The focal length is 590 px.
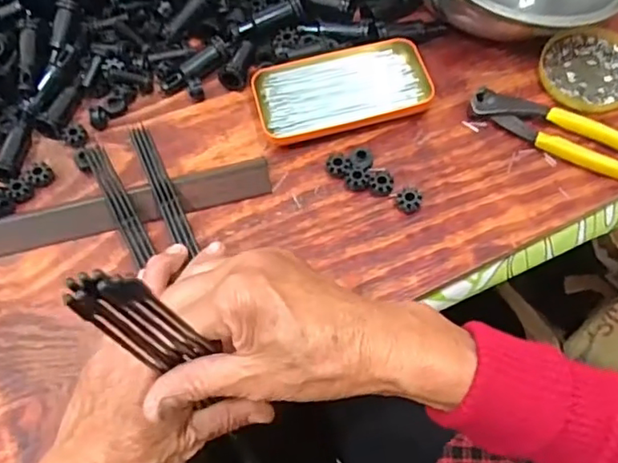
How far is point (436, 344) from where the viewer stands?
0.944 ft

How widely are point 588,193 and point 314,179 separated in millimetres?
215

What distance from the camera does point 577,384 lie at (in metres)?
0.283

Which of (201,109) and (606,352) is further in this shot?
(606,352)

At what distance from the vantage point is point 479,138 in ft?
1.596

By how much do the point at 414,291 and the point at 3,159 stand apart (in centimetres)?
34.7

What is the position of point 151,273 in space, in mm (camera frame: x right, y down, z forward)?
(-108, 29, 409)

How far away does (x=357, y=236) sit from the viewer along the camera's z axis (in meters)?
0.452

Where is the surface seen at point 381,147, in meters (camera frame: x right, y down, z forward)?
(0.061, -0.070, 0.491)

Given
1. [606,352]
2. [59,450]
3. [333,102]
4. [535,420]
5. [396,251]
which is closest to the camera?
[535,420]

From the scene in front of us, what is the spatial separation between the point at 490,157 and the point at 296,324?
274mm

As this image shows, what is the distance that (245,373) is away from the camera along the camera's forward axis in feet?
0.940

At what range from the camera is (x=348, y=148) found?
1.593ft

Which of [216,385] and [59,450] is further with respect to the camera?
[59,450]

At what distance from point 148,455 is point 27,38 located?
0.366 meters

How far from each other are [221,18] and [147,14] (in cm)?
6.7

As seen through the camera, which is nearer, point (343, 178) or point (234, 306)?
point (234, 306)

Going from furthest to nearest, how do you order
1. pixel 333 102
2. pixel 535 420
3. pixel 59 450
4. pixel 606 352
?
pixel 606 352 > pixel 333 102 > pixel 59 450 > pixel 535 420

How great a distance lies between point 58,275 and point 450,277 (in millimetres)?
296

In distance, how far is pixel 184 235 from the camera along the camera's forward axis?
446 mm

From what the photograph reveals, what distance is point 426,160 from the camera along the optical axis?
0.482 metres

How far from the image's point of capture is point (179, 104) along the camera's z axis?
528mm

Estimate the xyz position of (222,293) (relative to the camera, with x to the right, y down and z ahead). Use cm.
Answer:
(-4.1, 3.0, 28.3)
